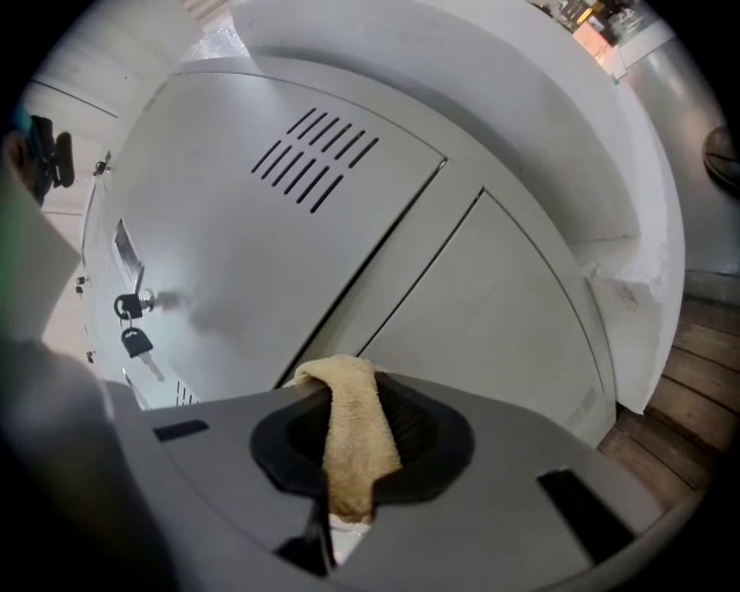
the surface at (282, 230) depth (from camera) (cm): 9.1
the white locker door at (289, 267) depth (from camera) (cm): 9.2
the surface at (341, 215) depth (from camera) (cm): 9.1
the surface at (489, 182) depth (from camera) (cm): 9.2
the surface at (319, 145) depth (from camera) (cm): 8.7
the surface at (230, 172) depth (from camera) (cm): 8.6
